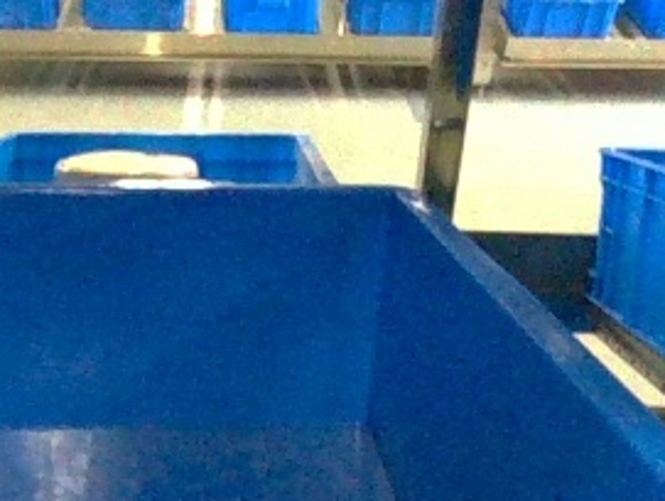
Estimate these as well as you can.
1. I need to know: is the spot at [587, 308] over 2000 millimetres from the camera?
No.
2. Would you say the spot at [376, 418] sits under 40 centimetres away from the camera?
No.
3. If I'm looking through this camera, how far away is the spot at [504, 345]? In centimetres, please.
It's roughly 43.0 centimetres from the lens.
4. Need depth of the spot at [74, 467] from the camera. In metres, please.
It's roughly 0.606 metres from the lens.
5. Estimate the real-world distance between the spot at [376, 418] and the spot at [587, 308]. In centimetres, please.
That's roughly 50.4 centimetres.
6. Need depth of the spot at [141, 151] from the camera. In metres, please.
Around 1.038 metres.
